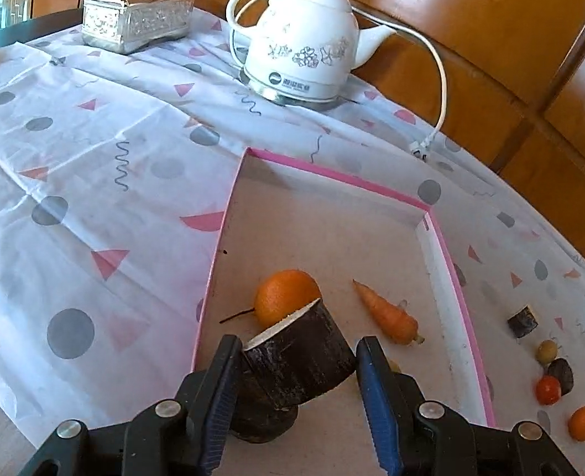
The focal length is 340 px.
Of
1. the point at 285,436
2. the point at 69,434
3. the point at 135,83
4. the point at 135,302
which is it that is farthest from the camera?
the point at 135,83

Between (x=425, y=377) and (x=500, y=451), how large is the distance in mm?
165

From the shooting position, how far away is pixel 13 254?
0.549 feet

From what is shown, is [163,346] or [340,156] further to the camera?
[340,156]

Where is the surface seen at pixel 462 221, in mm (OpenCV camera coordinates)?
(206, -22, 377)

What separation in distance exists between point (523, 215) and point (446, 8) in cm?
34.7

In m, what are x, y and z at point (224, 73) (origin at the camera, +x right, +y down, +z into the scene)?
(-0.096, -0.232, 0.435)

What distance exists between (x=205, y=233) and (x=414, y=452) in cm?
20.2

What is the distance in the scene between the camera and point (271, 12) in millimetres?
372

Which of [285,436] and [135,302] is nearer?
[285,436]

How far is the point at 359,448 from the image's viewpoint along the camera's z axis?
0.535 feet

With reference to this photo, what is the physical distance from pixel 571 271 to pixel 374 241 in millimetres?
365

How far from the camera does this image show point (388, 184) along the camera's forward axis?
0.368 metres

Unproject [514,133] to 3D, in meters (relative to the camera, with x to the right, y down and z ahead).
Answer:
(0.355, -0.174, 0.445)

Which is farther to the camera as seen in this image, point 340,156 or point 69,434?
point 340,156

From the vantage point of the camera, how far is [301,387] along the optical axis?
0.099 m

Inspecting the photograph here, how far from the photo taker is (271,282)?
0.597 feet

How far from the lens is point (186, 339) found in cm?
17.8

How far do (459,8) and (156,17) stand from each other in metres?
0.459

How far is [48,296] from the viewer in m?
0.161

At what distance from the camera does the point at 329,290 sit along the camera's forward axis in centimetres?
23.5

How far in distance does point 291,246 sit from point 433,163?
0.331 meters

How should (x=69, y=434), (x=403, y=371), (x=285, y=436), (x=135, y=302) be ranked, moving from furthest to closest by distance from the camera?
(x=403, y=371)
(x=135, y=302)
(x=285, y=436)
(x=69, y=434)
